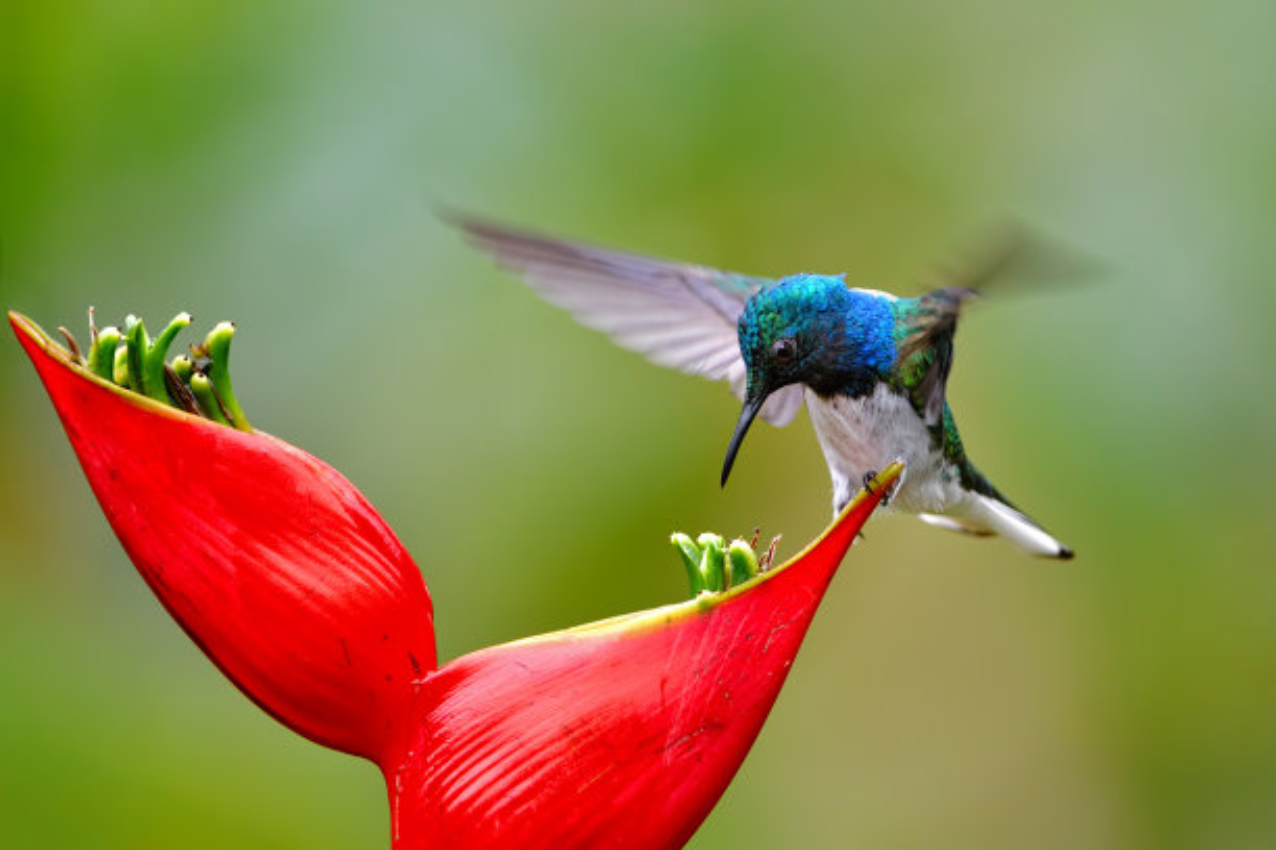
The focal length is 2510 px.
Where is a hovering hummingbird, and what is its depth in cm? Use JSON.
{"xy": [795, 363], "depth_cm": 40.7}
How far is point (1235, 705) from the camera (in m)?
0.51
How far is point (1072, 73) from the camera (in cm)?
54.4
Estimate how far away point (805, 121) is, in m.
0.54
